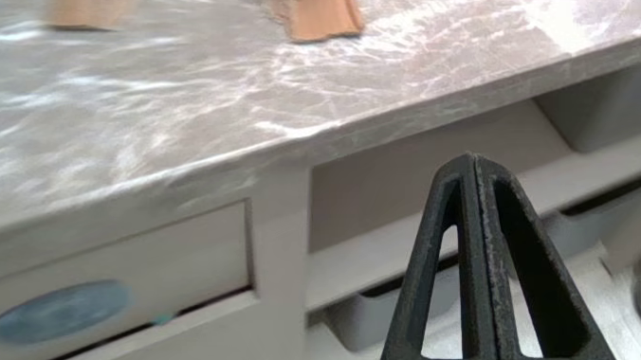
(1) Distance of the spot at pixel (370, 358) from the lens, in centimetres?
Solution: 115.5 centimetres.
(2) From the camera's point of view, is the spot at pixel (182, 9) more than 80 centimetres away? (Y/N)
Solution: N.
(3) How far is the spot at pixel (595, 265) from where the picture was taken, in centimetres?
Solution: 131.3 centimetres.
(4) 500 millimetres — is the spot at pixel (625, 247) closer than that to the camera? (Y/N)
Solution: N.
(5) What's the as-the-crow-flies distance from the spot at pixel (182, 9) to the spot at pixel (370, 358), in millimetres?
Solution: 862 millimetres.
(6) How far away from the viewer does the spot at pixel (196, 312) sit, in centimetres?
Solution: 64.6 centimetres.
